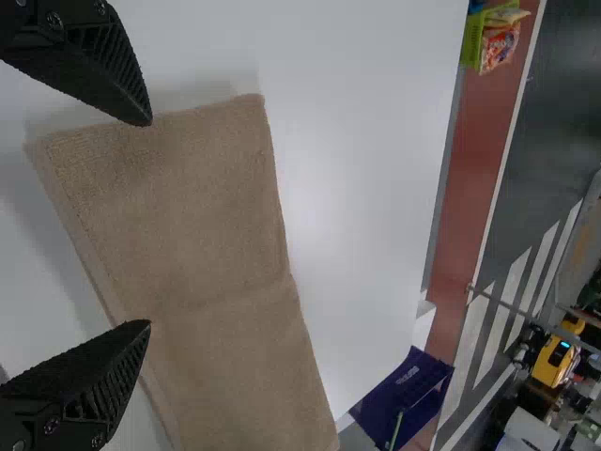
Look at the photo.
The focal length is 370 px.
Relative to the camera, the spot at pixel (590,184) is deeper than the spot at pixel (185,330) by 5141mm.
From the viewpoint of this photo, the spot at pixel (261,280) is 393mm away.
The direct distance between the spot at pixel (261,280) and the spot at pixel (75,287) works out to 171mm.
